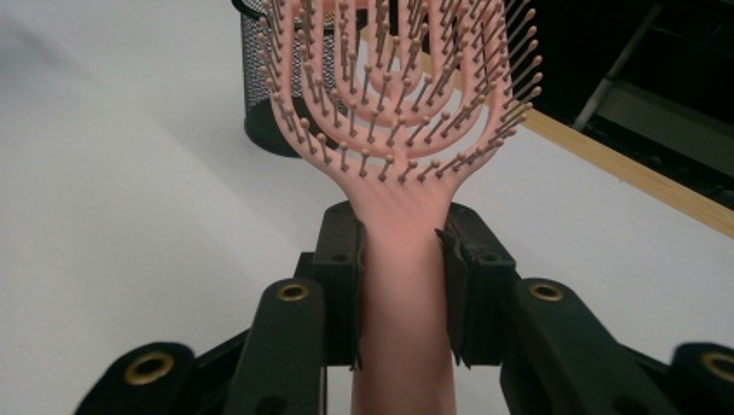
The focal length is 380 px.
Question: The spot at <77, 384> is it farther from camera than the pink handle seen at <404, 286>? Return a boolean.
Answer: true

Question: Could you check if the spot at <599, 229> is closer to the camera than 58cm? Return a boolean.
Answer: true

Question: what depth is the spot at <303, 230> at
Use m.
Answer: ~0.24m

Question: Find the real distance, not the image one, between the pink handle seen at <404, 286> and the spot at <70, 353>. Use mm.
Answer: ~165mm

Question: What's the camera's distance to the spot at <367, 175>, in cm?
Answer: ~9cm

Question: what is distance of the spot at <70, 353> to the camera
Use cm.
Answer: ~16cm

